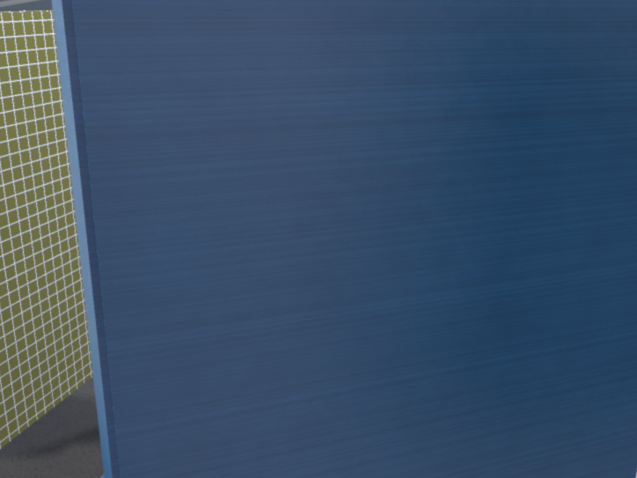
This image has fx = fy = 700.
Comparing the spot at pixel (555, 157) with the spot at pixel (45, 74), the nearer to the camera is the spot at pixel (555, 157).
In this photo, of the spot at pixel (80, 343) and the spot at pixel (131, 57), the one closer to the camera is the spot at pixel (131, 57).
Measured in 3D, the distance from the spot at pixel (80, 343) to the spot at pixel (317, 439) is 44.9 inches.
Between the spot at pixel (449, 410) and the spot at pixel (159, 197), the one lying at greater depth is the spot at pixel (449, 410).
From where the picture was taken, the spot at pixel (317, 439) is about 10.0 inches away.
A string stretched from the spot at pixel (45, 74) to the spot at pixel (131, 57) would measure 40.9 inches.
